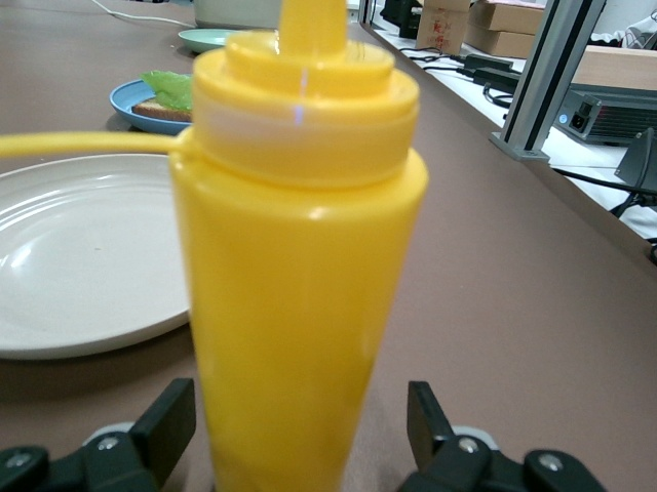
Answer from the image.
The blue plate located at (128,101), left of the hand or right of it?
Left, judging by the image.
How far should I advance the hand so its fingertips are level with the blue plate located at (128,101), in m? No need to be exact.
About 0.31 meters along the axis.
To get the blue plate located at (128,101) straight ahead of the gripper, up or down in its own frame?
Go up.
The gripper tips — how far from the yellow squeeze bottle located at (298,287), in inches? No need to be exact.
Estimated at 5 inches.
